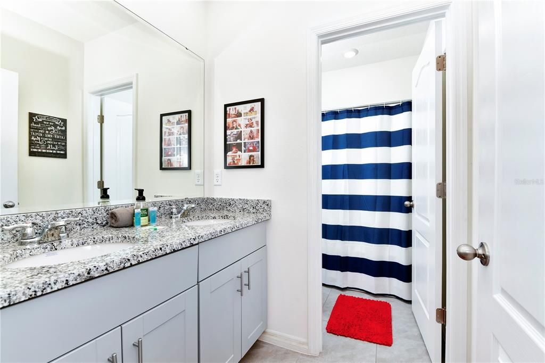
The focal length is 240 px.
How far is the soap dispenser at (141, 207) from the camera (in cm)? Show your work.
Endpoints: (139, 188), (143, 226)
Physical span ≈ 20.5 cm
Apparent span = √((143 − 139)² + (226 − 188)²) = 38 px
Depth = focal length × physical span / apparent span = 240 × 20.5 / 38 = 129.5 cm
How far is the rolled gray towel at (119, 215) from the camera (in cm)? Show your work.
Endpoints: (108, 217), (133, 217)
Physical span ≈ 12.9 cm
Apparent span = 133 − 108 = 25 px
Depth = focal length × physical span / apparent span = 240 × 12.9 / 25 = 123.8 cm
